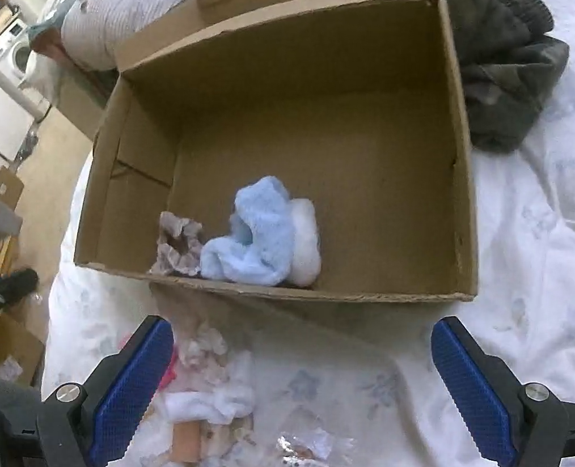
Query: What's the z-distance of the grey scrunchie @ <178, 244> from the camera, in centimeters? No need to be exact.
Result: ~31 cm.
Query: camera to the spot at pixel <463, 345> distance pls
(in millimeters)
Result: ~88 mm.
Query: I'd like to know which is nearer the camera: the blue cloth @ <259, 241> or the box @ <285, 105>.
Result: The blue cloth.
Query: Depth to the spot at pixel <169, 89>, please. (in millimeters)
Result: ~303 mm.
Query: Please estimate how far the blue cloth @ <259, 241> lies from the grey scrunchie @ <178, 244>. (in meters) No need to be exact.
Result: ~0.11 m.
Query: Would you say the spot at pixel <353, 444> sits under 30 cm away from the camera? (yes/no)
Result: Yes.
